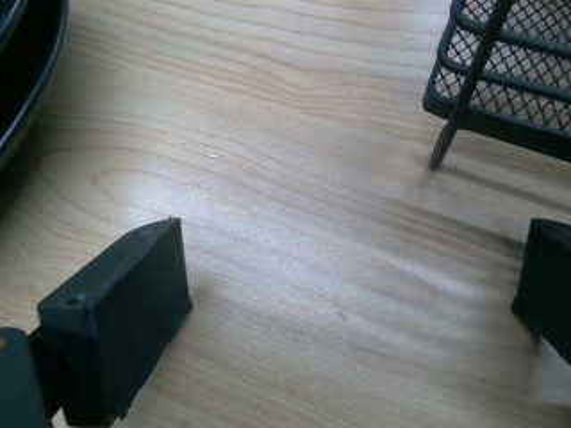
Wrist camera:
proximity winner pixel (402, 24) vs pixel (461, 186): Pixel (461, 186).
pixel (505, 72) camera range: 5.1 inches.
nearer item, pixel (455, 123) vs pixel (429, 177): Pixel (455, 123).
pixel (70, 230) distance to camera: 4.5 inches.
